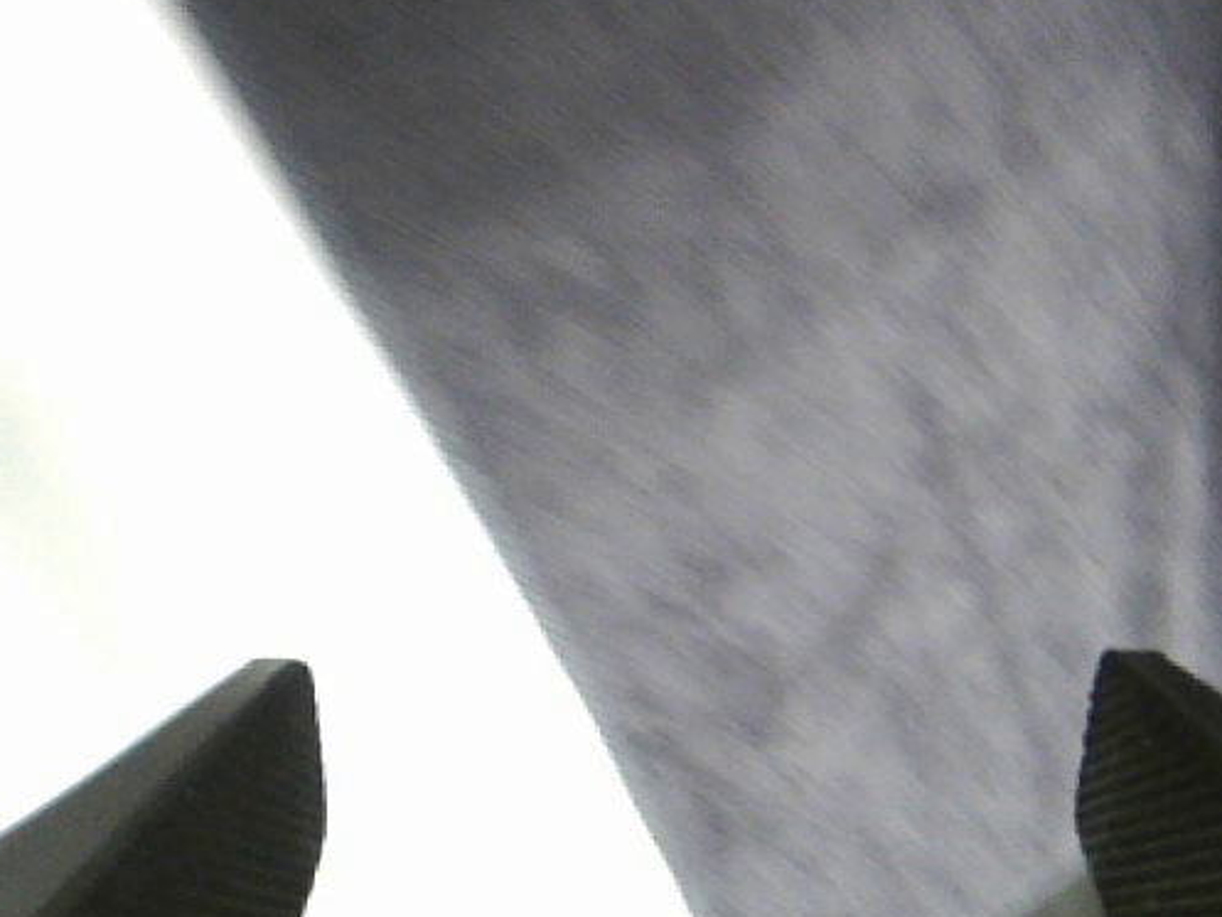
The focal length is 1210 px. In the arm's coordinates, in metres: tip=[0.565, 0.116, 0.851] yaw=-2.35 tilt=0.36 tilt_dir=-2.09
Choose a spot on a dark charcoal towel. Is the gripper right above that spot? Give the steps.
Dark charcoal towel: pixel (908, 298)
Spot straight below the gripper: (471, 424)
Error right in the picture ≈ 0.093 m
Error up in the picture ≈ 0.021 m
Picture right, in the arm's axes = (cos(yaw), sin(yaw)) = (cos(-2.35), sin(-2.35)) = (-0.703, -0.711)
Picture up, in the arm's axes = (-sin(yaw), cos(yaw)) = (0.711, -0.703)
Move = error right × picture right + error up × picture up = 0.093 × (-0.703, -0.711) + 0.021 × (0.711, -0.703) = (-0.050, -0.081) m
New position = tip + move = (0.565, 0.116) + (-0.050, -0.081) = (0.515, 0.035) m
Length of the move = √((-0.050)² + (-0.081)²) = 0.095 m
Lined up (within 0.02 m)? 0.095 ≥ 0.02, so no
